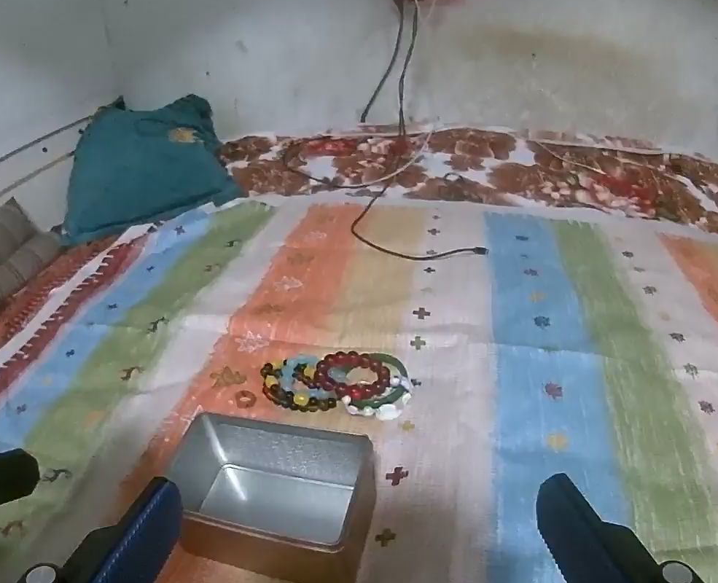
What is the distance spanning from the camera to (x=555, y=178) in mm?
886

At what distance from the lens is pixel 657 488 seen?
29.2cm

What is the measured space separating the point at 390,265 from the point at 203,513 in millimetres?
423

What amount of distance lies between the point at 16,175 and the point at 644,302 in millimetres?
1335

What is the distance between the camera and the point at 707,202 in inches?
30.52

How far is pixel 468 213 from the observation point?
2.543 ft

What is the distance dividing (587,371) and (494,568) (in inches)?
9.61

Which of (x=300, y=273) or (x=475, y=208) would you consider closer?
(x=300, y=273)

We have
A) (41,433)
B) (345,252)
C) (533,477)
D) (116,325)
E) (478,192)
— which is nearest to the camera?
(533,477)

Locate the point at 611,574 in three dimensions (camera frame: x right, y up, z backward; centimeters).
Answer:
(4.9, -5.2, -6.3)

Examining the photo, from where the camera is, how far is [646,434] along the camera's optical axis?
34.4cm

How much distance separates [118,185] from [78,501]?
796 mm

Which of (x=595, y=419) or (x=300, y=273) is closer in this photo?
(x=595, y=419)

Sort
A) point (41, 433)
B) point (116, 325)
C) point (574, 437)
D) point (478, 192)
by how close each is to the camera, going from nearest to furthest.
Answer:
point (574, 437), point (41, 433), point (116, 325), point (478, 192)

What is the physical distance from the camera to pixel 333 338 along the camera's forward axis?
504mm

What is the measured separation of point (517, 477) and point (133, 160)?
1.046 meters

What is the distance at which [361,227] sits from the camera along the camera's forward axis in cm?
74.6

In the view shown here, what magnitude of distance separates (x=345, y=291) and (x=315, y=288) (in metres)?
0.043

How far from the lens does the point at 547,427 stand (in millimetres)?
368

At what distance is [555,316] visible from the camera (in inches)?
19.87

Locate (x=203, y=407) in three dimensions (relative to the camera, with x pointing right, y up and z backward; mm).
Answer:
(-154, -111, -413)

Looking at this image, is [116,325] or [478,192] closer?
[116,325]

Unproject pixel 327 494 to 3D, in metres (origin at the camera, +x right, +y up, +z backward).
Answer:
(-0.025, -0.157, -0.324)
